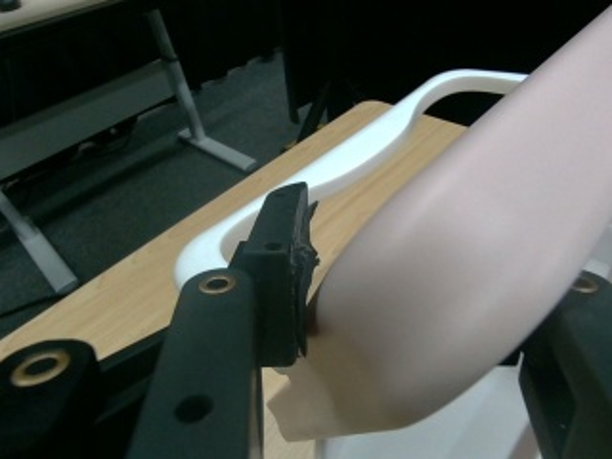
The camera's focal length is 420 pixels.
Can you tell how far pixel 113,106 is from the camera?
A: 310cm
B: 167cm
B
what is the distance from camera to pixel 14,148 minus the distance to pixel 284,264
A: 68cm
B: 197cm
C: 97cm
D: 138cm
D
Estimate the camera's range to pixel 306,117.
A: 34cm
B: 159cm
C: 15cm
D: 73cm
B
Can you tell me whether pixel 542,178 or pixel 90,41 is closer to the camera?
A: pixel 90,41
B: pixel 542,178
B
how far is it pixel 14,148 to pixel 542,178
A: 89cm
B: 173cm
B
